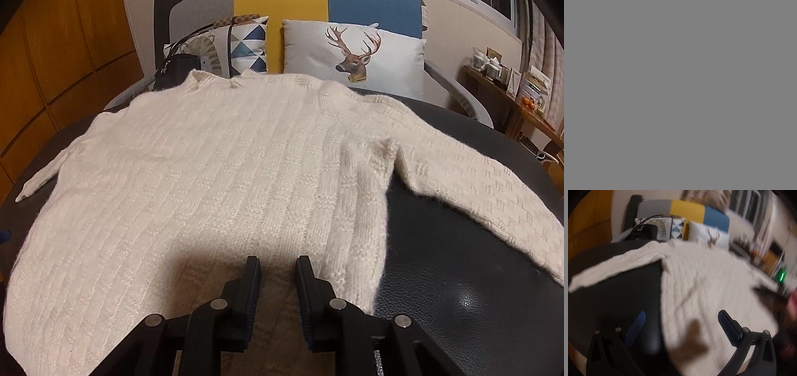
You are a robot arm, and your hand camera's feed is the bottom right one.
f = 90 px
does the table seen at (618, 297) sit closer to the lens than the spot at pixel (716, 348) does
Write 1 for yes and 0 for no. 0
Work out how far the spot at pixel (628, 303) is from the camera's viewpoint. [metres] ~0.147 m
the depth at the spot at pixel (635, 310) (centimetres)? ~14.2 cm
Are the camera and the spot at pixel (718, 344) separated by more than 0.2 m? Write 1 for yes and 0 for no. 0
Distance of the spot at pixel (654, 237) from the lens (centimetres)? ~62.2 cm
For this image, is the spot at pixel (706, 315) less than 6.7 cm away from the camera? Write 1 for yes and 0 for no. 0
